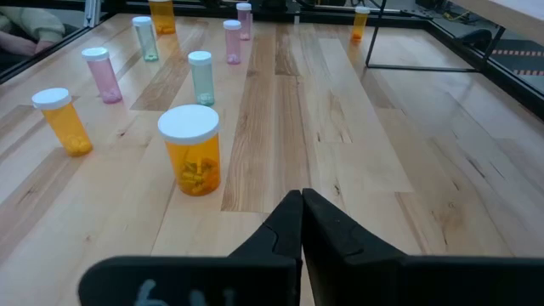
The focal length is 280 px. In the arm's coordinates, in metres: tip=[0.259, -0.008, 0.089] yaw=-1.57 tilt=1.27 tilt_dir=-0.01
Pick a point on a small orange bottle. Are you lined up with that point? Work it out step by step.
Small orange bottle: at (189, 122)
Going straight down, the gripper lands: below the picture
Error right in the picture ≈ -0.074 m
Error up in the picture ≈ 0.102 m
Picture right, in the arm's axes = (cos(yaw), sin(yaw)) = (cos(-1.57), sin(-1.57)) = (0.001, -1.000)
Picture up, in the arm's axes = (-sin(yaw), cos(yaw)) = (1.000, 0.001)
Move = error right × picture right + error up × picture up = -0.074 × (0.001, -1.000) + 0.102 × (1.000, 0.001) = (0.102, 0.074) m
New position = tip + move = (0.259, -0.008) + (0.102, 0.074) = (0.361, 0.066) m
Distance to move = √(0.102² + 0.074²) = 0.126 m
Lined up (within 0.02 m)? 0.126 ≥ 0.02, so no
